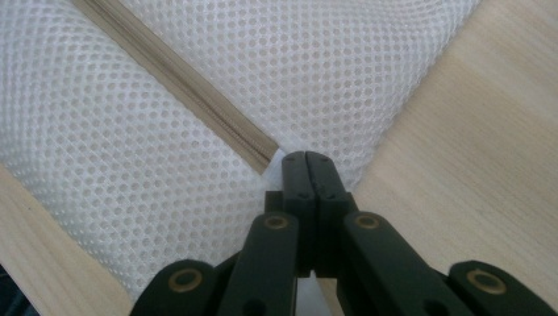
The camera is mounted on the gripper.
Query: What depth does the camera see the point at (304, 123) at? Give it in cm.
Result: 9.8 cm.
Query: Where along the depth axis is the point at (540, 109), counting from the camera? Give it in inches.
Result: 4.6 in.
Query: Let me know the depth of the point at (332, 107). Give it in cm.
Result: 9.8 cm.
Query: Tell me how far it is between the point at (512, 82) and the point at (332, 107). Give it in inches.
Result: 3.3 in.
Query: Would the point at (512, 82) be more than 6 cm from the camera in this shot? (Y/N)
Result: Y.
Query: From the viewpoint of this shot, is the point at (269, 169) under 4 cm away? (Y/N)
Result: N.
